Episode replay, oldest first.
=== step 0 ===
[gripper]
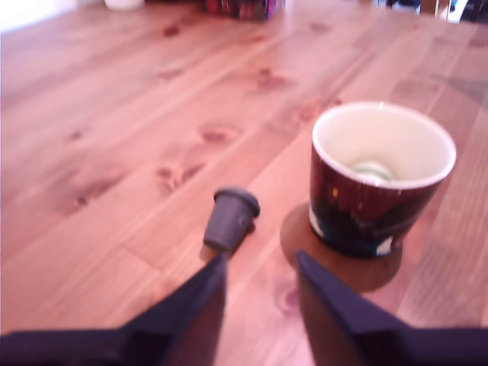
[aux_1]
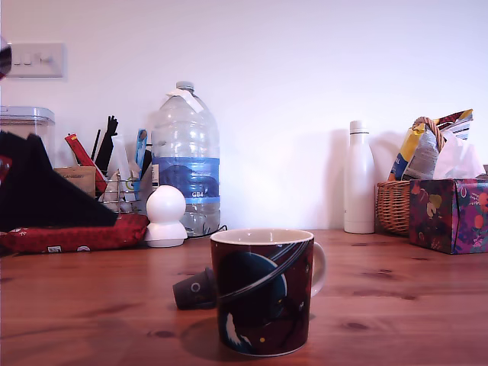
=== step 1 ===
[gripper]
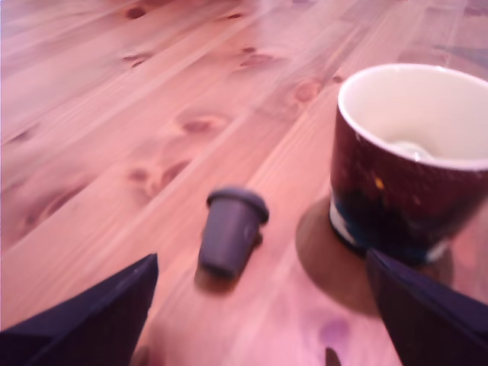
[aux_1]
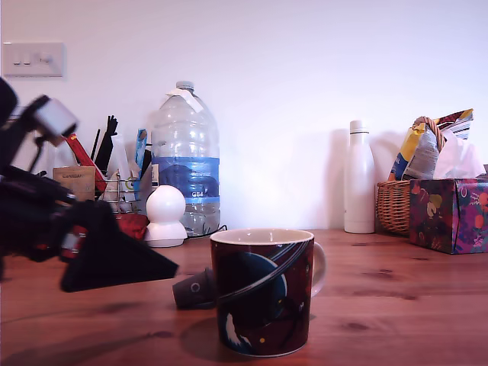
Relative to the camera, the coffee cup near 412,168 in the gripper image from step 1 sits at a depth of 13.3 cm.
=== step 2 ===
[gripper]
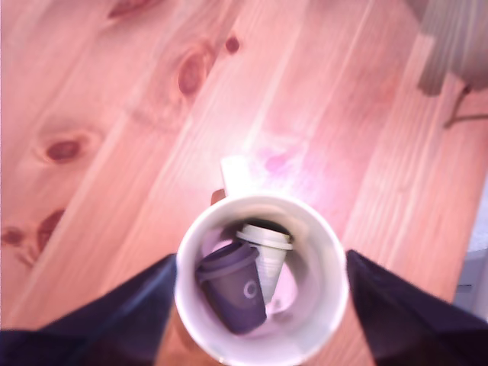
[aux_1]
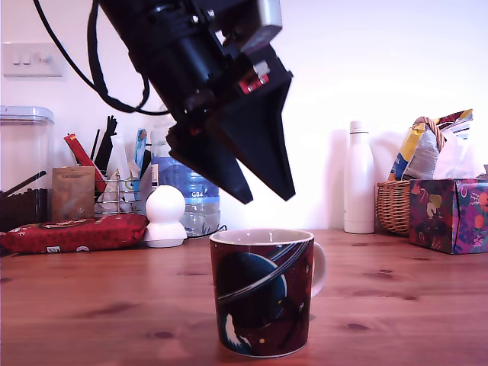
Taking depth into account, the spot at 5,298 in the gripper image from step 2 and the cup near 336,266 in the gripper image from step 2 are 21.4 cm apart.
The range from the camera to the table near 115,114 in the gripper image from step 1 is 29.6 cm.
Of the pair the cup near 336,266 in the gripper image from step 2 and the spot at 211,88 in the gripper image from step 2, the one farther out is the spot at 211,88 in the gripper image from step 2.
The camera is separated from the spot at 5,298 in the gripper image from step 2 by 22.7 cm.
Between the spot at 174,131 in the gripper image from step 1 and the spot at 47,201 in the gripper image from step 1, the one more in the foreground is the spot at 47,201 in the gripper image from step 1.
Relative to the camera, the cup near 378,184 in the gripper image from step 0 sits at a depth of 18.2 cm.
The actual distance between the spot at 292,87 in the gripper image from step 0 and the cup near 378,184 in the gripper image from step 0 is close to 26.2 cm.
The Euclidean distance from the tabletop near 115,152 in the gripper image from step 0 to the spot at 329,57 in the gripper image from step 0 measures 31.4 cm.
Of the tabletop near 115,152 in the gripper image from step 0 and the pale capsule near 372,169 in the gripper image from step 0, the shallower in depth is the pale capsule.
